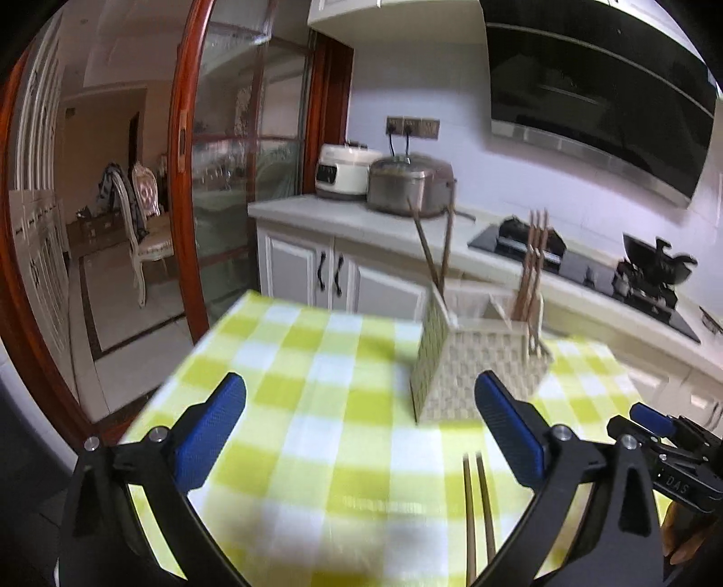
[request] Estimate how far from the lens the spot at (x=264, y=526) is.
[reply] 17.2 cm
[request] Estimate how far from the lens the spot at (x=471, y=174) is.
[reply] 101.7 cm
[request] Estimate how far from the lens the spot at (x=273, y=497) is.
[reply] 20.1 cm
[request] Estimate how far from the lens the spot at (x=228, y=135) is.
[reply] 88.5 cm
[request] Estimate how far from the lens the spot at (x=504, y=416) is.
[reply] 8.3 cm
